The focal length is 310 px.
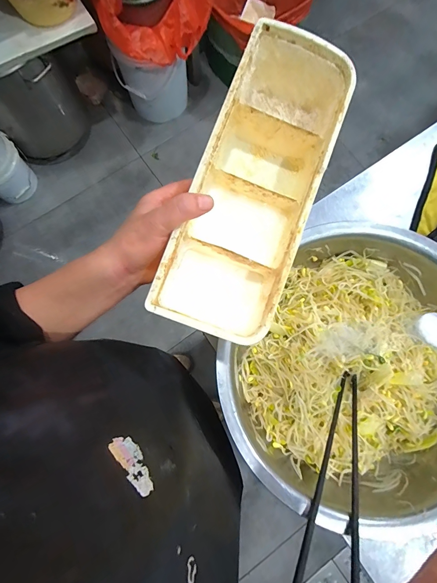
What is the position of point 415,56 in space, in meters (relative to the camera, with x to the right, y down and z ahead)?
(0.914, -1.087, 1.433)

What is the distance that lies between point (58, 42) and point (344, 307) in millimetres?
1177

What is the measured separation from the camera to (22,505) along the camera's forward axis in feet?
0.47

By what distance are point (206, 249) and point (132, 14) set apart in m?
1.09

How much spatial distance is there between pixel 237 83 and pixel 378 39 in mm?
1749

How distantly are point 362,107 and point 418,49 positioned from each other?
397 mm

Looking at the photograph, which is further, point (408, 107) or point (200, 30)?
point (408, 107)

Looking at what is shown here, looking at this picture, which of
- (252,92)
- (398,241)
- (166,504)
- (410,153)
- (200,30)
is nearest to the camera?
(166,504)

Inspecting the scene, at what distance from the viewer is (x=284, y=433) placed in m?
0.41

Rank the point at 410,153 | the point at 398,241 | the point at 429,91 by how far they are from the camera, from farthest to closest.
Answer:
the point at 429,91
the point at 410,153
the point at 398,241

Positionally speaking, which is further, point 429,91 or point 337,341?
point 429,91

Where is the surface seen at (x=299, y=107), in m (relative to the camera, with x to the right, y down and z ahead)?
(0.092, -0.207, 0.348)

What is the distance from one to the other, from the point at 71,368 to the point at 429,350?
1.433 feet

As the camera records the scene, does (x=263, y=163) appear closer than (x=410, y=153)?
Yes

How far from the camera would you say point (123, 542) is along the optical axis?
0.506 feet

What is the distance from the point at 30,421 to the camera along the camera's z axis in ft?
0.62

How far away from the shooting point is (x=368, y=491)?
37.8 cm

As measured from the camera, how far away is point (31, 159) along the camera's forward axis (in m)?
1.37

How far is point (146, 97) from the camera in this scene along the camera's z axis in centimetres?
130.8

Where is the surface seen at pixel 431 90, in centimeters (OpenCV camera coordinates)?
(95.1, -89.4, 137.6)

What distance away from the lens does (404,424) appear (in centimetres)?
39.9

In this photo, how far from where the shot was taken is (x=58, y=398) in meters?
0.21

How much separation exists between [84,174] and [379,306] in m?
1.42
